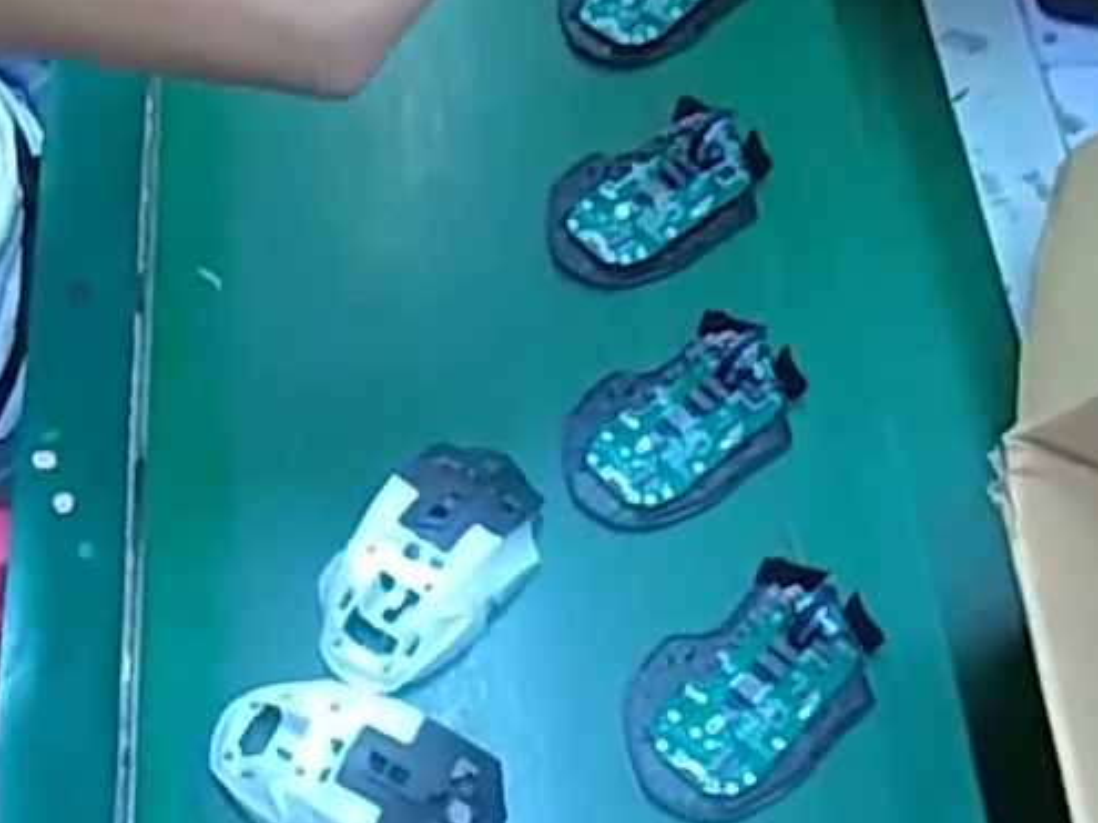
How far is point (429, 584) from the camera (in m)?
0.566
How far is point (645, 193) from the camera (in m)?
0.665
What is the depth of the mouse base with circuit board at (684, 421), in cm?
62.1
